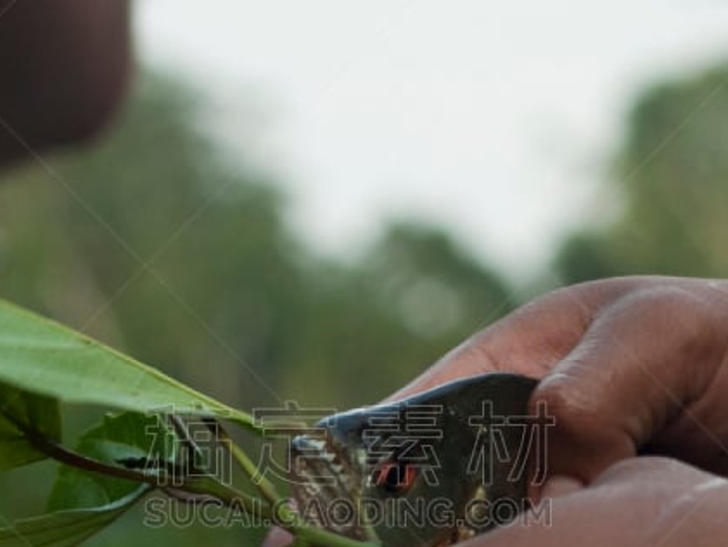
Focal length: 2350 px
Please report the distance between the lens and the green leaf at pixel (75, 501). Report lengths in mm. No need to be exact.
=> 514 millimeters
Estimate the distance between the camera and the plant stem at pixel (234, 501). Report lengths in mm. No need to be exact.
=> 494 millimeters
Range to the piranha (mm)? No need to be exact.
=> 482 millimeters
